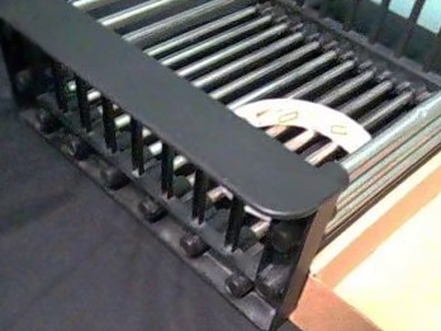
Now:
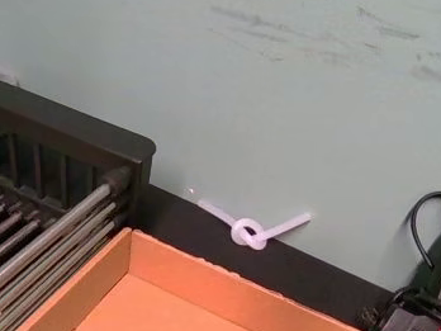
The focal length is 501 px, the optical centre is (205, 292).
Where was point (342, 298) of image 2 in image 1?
out of view
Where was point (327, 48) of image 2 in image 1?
out of view
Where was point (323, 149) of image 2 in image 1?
out of view
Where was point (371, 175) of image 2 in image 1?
out of view
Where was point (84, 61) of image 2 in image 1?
out of view
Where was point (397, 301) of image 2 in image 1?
out of view
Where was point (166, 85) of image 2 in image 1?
out of view
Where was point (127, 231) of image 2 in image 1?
out of view
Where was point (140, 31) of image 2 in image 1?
out of view
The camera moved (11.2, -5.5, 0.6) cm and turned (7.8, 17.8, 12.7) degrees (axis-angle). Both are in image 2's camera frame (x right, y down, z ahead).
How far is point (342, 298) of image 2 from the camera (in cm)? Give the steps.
Match in image 1: out of view, so can't triangulate
Depth by eye ≈ 38.5 cm
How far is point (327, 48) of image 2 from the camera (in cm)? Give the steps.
Match in image 1: out of view, so can't triangulate
Depth by eye ≈ 31.6 cm
